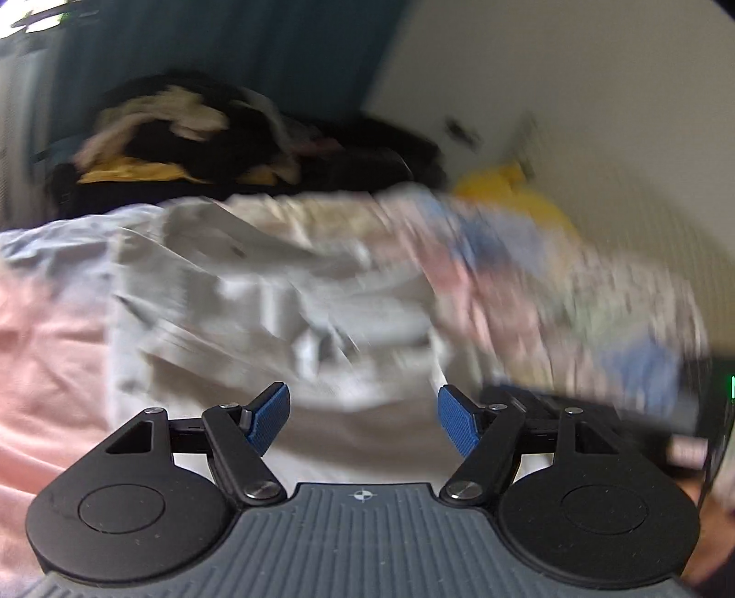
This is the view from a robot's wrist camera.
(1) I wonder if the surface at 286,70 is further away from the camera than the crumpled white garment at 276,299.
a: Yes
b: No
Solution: a
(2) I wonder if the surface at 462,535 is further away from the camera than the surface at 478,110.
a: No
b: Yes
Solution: a
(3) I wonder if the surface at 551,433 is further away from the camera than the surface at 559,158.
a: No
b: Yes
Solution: a
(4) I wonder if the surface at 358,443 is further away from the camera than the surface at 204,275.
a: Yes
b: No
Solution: b
